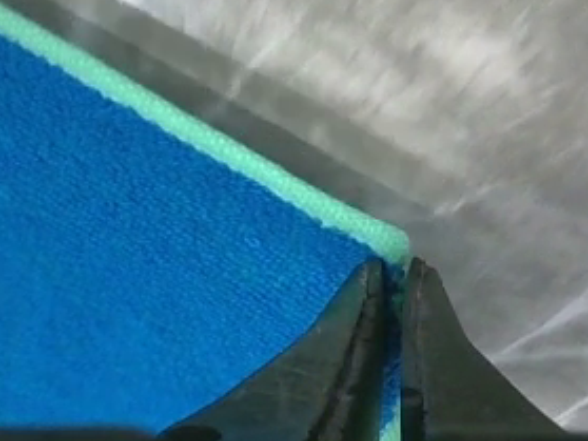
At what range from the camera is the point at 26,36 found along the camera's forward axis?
0.156m

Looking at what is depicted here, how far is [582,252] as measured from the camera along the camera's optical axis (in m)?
0.157

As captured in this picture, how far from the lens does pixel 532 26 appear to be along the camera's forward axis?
0.141 m

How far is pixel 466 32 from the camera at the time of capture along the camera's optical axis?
14.4 cm

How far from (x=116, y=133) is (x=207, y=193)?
2.0 cm

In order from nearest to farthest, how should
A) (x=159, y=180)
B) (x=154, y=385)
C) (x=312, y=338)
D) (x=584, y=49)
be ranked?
1. (x=312, y=338)
2. (x=584, y=49)
3. (x=159, y=180)
4. (x=154, y=385)

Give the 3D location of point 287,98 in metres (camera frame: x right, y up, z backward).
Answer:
(-0.001, 0.023, -0.155)

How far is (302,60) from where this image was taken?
0.152 metres

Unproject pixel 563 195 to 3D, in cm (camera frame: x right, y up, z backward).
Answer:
(5.1, 0.5, -15.3)

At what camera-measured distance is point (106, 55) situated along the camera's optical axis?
0.158 meters

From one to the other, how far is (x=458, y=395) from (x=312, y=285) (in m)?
0.081

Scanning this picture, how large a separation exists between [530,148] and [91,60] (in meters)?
0.082

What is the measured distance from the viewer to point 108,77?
156 millimetres

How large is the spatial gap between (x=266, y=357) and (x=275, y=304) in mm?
13

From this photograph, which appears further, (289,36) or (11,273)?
(11,273)

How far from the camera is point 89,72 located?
0.157m

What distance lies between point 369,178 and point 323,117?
0.048 feet

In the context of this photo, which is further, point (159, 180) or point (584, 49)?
point (159, 180)

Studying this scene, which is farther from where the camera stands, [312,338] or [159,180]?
[159,180]

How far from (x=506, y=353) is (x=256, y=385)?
0.298 ft

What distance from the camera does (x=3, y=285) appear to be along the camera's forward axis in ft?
0.592

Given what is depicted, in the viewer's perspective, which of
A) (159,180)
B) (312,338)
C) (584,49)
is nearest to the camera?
(312,338)

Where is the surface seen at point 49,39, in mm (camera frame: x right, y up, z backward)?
(-43, 33, -156)
